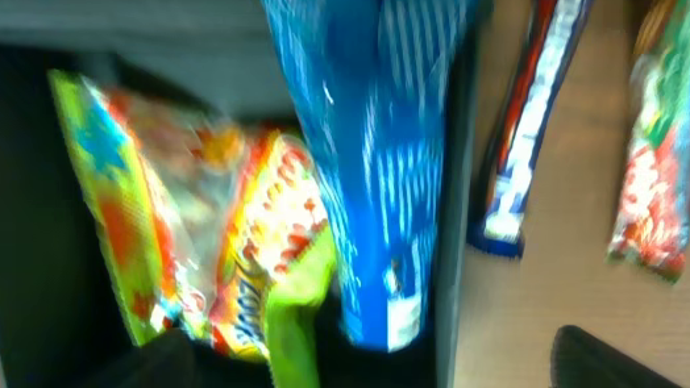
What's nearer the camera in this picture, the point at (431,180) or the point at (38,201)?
The point at (431,180).
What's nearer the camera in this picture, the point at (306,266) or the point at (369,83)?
The point at (369,83).
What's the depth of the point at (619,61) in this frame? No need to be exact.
Around 8 in.
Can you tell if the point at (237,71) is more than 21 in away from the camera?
No.
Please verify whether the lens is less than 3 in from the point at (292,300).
No.
